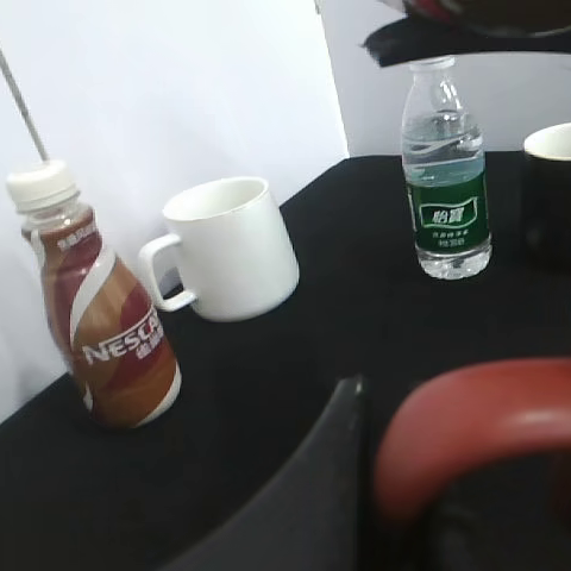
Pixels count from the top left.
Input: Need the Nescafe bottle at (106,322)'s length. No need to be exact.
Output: about 161 millimetres
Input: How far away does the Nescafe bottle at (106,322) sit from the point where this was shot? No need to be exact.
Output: about 337 millimetres
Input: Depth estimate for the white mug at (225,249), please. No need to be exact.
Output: about 439 millimetres
